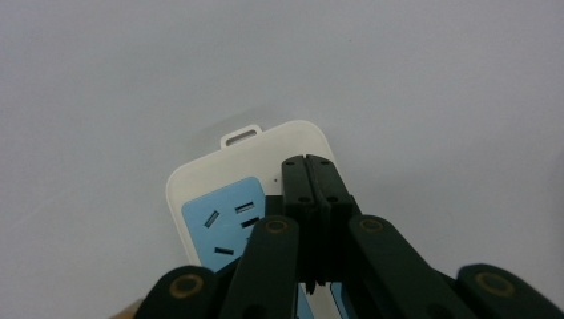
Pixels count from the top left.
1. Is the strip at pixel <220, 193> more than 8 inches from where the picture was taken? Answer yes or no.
No.
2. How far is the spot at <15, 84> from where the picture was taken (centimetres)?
15.6
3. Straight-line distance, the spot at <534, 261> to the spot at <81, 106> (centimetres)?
24.1
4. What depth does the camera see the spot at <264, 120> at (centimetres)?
14.7
